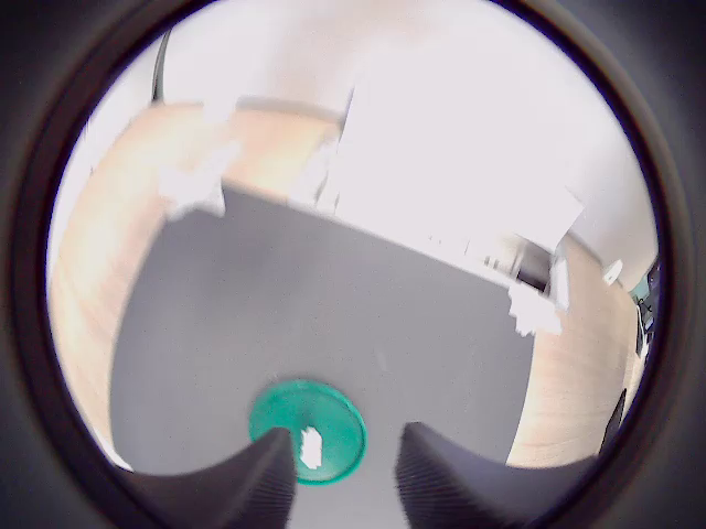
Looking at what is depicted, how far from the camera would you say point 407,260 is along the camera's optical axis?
276mm

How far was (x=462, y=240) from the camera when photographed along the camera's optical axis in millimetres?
339

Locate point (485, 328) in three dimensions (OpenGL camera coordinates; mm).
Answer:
(119, -51, -261)

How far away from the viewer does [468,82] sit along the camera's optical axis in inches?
8.74

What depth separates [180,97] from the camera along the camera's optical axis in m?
0.302

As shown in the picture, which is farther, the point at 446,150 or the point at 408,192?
the point at 408,192

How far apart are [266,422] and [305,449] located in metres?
0.035

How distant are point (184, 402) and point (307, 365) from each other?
113 millimetres

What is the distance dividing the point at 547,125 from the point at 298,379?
345 mm

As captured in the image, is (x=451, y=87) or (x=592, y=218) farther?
(x=592, y=218)

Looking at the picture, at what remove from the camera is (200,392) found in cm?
19.2

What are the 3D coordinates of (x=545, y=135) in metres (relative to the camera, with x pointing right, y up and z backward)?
(0.208, 0.152, -0.231)

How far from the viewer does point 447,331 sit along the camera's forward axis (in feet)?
0.832

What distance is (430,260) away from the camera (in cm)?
28.1

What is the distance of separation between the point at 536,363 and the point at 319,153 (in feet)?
1.063

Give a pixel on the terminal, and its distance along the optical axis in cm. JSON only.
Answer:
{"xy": [310, 443], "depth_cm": 19.3}

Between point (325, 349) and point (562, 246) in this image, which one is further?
point (562, 246)

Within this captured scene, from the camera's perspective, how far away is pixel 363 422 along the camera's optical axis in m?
0.208
